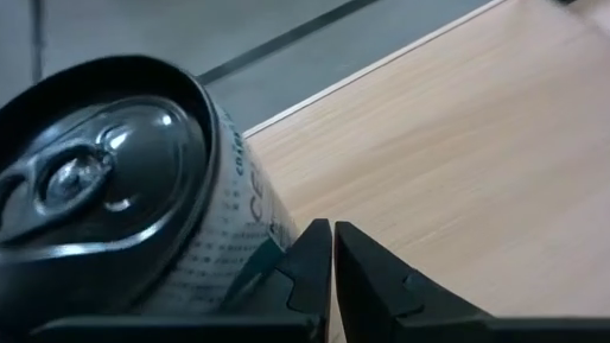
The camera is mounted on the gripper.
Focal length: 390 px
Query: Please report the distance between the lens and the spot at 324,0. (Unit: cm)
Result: That's 167 cm.
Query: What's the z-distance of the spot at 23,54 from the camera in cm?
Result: 195 cm or so.
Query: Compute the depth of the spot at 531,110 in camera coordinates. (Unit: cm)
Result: It's roughly 23 cm from the lens.
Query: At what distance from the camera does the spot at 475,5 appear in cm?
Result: The spot at 475,5 sits about 148 cm away.
